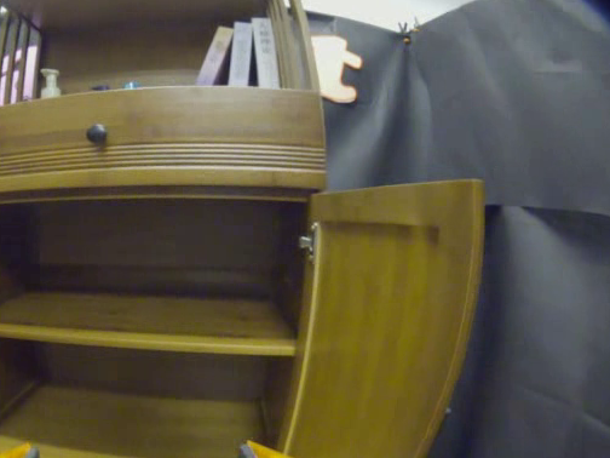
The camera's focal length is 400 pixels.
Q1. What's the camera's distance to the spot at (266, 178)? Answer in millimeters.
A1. 480

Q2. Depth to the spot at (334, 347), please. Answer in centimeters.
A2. 42.0

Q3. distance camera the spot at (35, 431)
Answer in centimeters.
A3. 49.3

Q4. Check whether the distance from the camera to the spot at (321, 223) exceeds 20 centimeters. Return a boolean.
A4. True

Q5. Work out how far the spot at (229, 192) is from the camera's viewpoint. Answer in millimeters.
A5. 475

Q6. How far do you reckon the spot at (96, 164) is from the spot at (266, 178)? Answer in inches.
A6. 8.5

